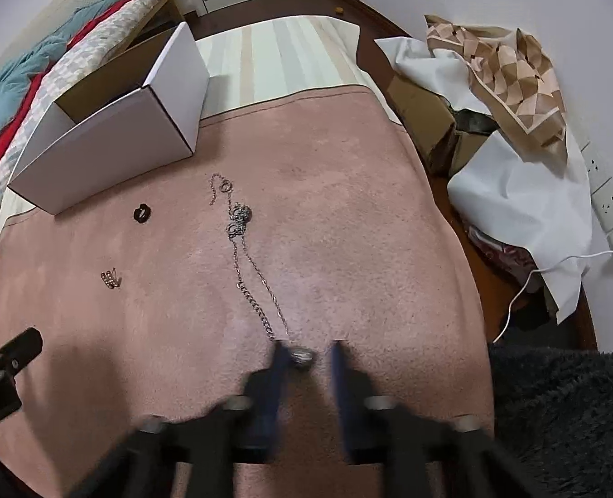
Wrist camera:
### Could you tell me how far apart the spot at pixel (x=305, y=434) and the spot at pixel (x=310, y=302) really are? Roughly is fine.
roughly 66 mm

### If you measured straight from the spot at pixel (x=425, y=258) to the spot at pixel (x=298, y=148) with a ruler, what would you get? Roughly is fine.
roughly 104 mm

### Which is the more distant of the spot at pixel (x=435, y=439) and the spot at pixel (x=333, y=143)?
the spot at pixel (x=333, y=143)

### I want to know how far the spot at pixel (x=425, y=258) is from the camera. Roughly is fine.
roughly 137 mm

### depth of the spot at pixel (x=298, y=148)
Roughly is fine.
roughly 175 mm

